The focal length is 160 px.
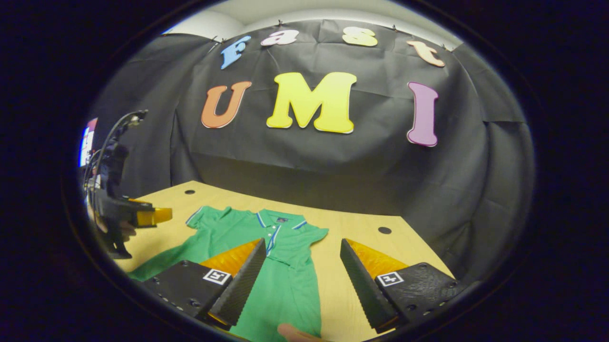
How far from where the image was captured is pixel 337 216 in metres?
0.58

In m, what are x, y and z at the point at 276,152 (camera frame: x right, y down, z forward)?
(-0.119, -0.105, 0.594)

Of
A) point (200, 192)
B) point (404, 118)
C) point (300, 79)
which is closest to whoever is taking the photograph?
point (404, 118)

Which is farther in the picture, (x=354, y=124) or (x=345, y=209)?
(x=345, y=209)

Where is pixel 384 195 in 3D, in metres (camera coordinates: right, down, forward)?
(0.326, 0.095, 0.564)

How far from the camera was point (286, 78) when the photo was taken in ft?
1.79

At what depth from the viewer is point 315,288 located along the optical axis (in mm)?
230

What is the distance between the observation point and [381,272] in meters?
0.07

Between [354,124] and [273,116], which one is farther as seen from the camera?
[273,116]

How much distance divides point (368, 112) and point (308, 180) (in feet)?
1.25

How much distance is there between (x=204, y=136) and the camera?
0.64 metres

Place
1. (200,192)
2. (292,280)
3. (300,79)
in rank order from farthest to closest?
(200,192) → (300,79) → (292,280)

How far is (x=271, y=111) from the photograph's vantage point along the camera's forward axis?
580 mm

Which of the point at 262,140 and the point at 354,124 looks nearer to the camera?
the point at 354,124

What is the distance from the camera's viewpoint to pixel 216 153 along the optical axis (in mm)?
639

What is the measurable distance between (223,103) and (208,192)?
51.0 centimetres

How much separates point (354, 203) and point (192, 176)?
2.916ft

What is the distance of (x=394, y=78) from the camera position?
43.4 cm

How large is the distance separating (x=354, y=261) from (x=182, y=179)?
1.03 metres

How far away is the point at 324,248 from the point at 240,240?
230mm

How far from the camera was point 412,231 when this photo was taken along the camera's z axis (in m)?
0.45

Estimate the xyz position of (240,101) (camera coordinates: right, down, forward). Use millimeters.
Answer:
(-308, -401, 592)

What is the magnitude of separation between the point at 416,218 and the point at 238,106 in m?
1.02
